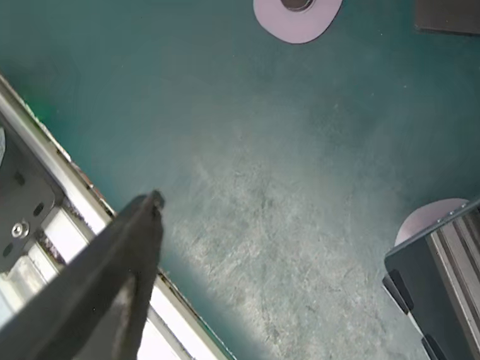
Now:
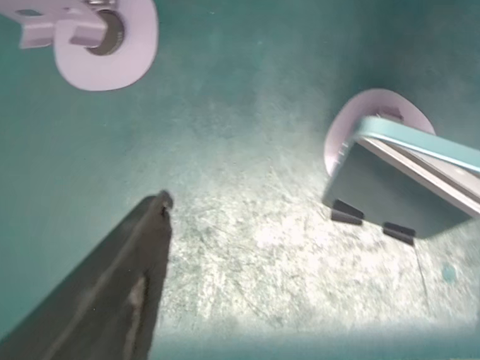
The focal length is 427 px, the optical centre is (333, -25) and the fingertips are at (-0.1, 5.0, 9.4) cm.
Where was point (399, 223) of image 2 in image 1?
[439, 345]
